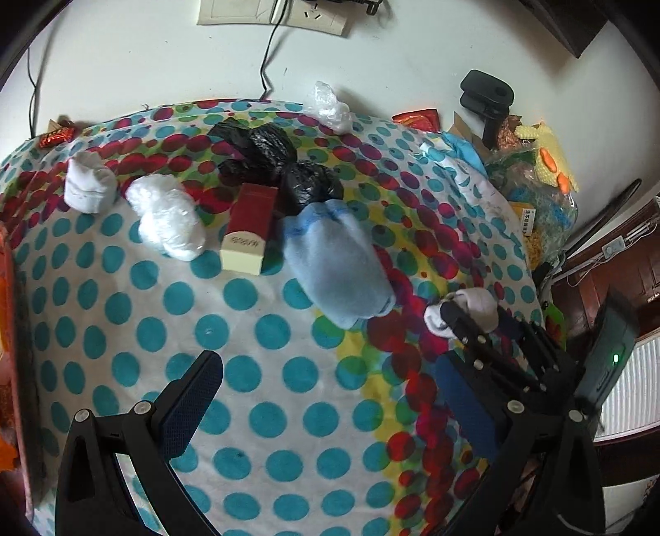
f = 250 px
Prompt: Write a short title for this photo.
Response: Gripper Over a Cluttered Table

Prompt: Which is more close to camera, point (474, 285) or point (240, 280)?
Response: point (240, 280)

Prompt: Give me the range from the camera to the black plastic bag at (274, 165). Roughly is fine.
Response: approx. 20 centimeters

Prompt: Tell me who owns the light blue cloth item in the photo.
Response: The photo can't show who owns it, so I can't tell.

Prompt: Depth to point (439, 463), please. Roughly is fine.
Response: approx. 16 centimeters

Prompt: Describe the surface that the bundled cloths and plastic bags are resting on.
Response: They are on a white covering with teal dots and bands of red, green and yellow.

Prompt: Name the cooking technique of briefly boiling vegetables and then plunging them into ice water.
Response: Blanching

